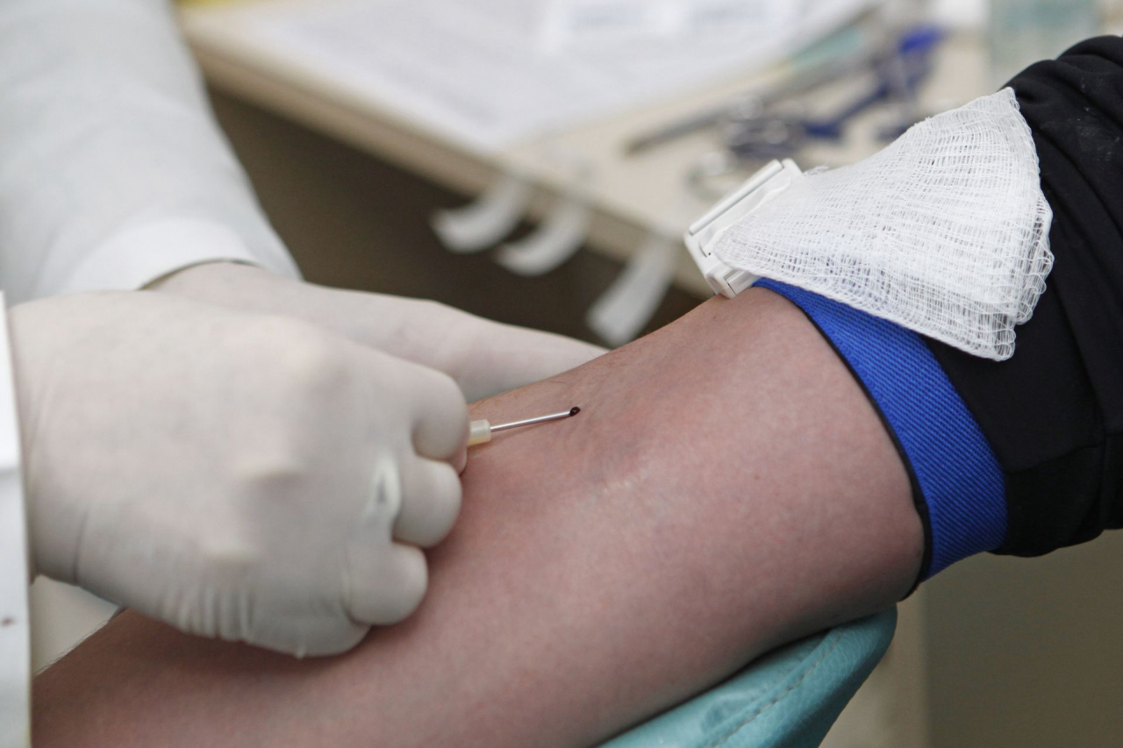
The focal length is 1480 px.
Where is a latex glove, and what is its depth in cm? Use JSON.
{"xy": [232, 467], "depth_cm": 34.0}
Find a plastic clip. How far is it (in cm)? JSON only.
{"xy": [729, 218], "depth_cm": 41.5}
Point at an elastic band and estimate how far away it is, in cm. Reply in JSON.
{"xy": [919, 428], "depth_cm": 36.3}
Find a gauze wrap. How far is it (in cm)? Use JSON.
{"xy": [918, 231], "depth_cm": 37.2}
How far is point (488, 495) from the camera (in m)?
0.40
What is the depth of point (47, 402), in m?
0.35
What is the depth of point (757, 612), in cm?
36.4
